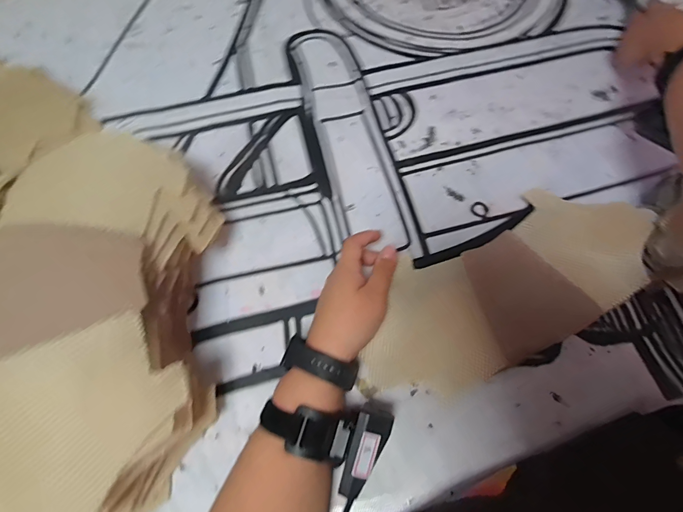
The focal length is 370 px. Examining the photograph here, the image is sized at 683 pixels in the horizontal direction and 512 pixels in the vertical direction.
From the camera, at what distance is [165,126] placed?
47.4 centimetres

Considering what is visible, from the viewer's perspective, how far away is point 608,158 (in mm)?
457

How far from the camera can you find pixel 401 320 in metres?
0.366

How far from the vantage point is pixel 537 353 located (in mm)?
369

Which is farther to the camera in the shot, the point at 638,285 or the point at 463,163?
the point at 463,163

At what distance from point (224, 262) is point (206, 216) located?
6.2 cm

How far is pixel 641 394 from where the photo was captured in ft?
1.170

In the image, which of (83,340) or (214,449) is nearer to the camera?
(83,340)

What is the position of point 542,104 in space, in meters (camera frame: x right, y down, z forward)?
(0.273, -0.205, 0.497)

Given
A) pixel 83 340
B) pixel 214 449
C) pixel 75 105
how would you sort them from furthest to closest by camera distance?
pixel 75 105
pixel 214 449
pixel 83 340

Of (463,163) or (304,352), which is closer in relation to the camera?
(304,352)

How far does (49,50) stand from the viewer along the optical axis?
0.545m

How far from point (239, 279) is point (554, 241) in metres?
0.343

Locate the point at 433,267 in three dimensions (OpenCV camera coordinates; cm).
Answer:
(9.5, 1.2, 37.9)

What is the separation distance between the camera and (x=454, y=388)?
0.356 meters

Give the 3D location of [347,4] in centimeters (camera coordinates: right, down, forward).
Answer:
(0.9, -39.1, 57.0)

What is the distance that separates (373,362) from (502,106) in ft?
1.214

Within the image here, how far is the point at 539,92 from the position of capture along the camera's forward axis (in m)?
0.500

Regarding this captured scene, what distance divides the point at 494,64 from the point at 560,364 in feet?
1.343

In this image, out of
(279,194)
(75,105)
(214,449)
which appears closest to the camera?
(214,449)

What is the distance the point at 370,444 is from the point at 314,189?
280mm

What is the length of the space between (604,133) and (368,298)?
398 millimetres

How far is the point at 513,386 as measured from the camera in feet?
1.155
